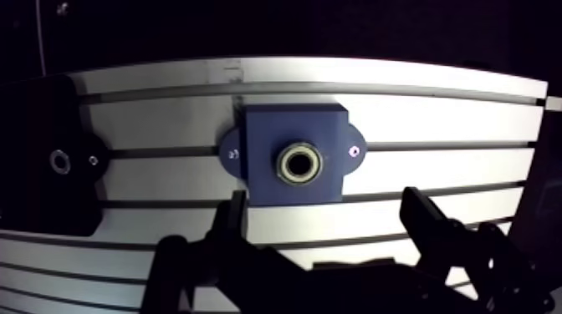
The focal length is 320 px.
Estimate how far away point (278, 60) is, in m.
0.233
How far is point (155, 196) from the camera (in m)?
0.272
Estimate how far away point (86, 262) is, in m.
0.300
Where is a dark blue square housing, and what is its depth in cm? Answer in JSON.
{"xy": [282, 124], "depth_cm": 22.7}
